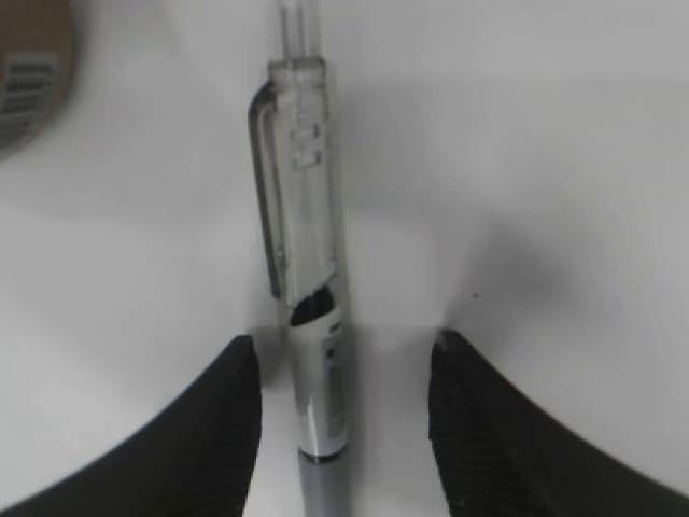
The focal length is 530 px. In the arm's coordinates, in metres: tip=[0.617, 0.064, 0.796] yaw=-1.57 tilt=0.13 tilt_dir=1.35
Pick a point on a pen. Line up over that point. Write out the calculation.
Pen: at (307, 324)
Going straight down, the gripper lands at: (341, 348)
Error right in the image: about -0.006 m
Error up in the image: about 0.011 m
Image right, in the arm's axes = (cos(yaw), sin(yaw)) = (cos(-1.57), sin(-1.57)) = (0.001, -1.000)
Image up, in the arm's axes = (-sin(yaw), cos(yaw)) = (1.000, 0.001)
Move = error right * image right + error up * image up = -0.006 * (0.001, -1.000) + 0.011 * (1.000, 0.001) = (0.011, 0.006) m
Goal = tip + move = (0.617, 0.064) + (0.011, 0.006) = (0.628, 0.070) m
Length of the move = sqrt(0.011^2 + 0.006^2) = 0.013 m
Lined up before the move (within 0.02 m)? 0.013 < 0.02, so yes
